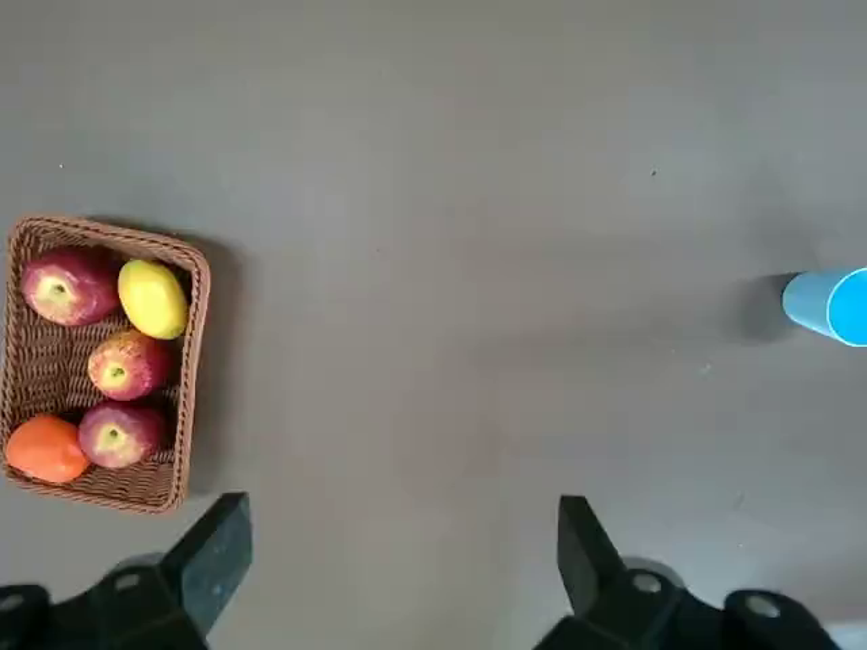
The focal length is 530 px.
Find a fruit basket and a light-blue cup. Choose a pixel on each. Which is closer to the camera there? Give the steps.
Fruit basket: at (46, 379), depth: about 56.5 cm
Light-blue cup: at (827, 301), depth: about 49.7 cm
Depths: 49.7 < 56.5
Closer to the camera: light-blue cup
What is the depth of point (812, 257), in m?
0.568
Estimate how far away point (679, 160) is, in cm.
54.8
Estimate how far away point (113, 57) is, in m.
0.528
